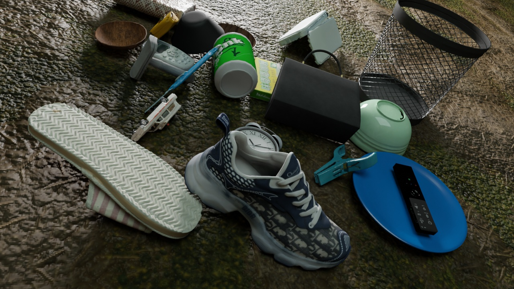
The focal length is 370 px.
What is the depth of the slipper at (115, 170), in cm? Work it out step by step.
Edges: (28, 122), (197, 225)
Real span across the view ≈ 27.2 cm
Span in pixels = √((197 − 28)² + (225 − 122)²) = 198 px
Depth = focal length × real span ÷ span in pixels = 370 × 27.2 ÷ 198 = 50.8 cm
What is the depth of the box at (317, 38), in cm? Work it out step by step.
Edges: (281, 45), (326, 11)
Real span across the view ≈ 15.8 cm
Span in pixels = √((326 − 281)² + (45 − 11)²) = 56 px
Depth = focal length × real span ÷ span in pixels = 370 × 15.8 ÷ 56 = 104.4 cm
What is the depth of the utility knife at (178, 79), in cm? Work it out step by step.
Edges: (144, 111), (221, 45)
Real span across the view ≈ 19.3 cm
Span in pixels = √((221 − 144)² + (111 − 45)²) = 101 px
Depth = focal length × real span ÷ span in pixels = 370 × 19.3 ÷ 101 = 70.7 cm
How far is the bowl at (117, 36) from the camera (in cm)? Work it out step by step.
Edges: (94, 35), (146, 35)
Real span across the view ≈ 10.8 cm
Span in pixels = 146 − 94 = 52 px
Depth = focal length × real span ÷ span in pixels = 370 × 10.8 ÷ 52 = 76.8 cm
